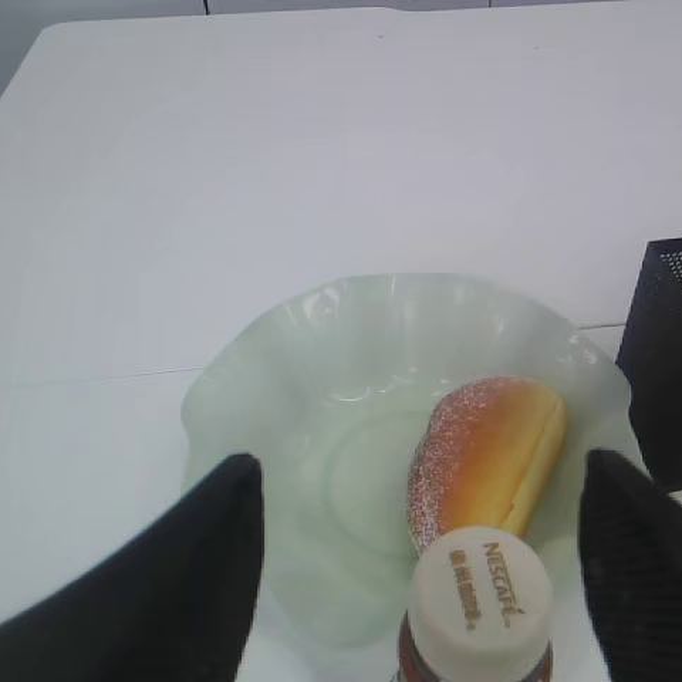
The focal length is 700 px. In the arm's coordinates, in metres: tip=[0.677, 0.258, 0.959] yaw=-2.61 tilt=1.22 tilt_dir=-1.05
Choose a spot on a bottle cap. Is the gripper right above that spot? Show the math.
Bottle cap: at (483, 588)
Where the gripper would land: (413, 626)
Error right in the picture ≈ 0.016 m
Error up in the picture ≈ 0.007 m
Picture right, in the arm's axes = (cos(yaw), sin(yaw)) = (cos(-2.61), sin(-2.61)) = (-0.862, -0.507)
Picture up, in the arm's axes = (-sin(yaw), cos(yaw)) = (0.507, -0.862)
Move = error right × picture right + error up × picture up = 0.016 × (-0.862, -0.507) + 0.007 × (0.507, -0.862) = (-0.010, -0.014) m
Goal = tip + move = (0.677, 0.258) + (-0.010, -0.014) = (0.667, 0.244) m
Length of the move = √((-0.010)² + (-0.014)²) = 0.017 m
Lined up (within 0.02 m)? 0.017 < 0.02, so yes
